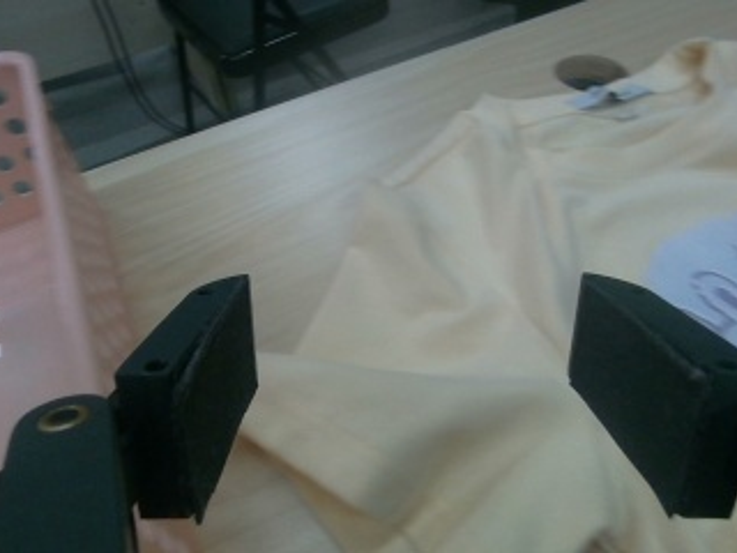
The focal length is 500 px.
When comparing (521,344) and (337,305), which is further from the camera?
(337,305)

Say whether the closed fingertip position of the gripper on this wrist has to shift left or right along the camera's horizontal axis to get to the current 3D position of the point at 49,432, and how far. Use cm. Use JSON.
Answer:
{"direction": "left", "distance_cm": 4.9}

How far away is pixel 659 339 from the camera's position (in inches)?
2.99

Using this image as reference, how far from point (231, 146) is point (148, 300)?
11.9 cm

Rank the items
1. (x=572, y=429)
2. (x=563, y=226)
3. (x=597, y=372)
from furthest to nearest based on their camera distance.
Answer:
(x=563, y=226)
(x=572, y=429)
(x=597, y=372)

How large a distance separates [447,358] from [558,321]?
0.052 meters

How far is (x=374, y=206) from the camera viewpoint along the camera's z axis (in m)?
0.270

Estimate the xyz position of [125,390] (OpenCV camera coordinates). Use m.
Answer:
(-0.033, 0.016, 0.067)

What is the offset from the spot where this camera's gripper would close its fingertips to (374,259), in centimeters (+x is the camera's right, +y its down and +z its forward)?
(-0.6, -1.6, 13.3)

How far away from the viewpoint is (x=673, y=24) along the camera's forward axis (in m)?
0.385

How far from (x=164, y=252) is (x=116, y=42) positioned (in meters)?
1.123

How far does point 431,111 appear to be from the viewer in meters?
0.324

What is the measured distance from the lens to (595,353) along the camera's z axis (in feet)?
0.305

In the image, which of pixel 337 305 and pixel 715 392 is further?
pixel 337 305

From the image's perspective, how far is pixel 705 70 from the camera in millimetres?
321

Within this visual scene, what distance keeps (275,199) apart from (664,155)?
21.7 cm

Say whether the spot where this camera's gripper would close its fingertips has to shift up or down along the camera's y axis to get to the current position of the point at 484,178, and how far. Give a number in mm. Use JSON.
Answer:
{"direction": "up", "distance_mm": 62}

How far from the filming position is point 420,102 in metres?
0.330

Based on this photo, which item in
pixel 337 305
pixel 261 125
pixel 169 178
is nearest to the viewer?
pixel 337 305

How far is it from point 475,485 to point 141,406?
131 millimetres

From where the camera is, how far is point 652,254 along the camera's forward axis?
0.239 meters

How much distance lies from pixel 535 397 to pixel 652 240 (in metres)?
0.123

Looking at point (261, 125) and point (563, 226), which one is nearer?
point (563, 226)

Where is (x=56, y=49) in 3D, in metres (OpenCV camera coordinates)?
(-0.683, -0.497, 1.080)

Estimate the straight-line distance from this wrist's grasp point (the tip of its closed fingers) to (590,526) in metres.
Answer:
0.092

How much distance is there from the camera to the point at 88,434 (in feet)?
0.205

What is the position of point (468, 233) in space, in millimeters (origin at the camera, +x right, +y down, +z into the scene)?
(51, -22, 254)
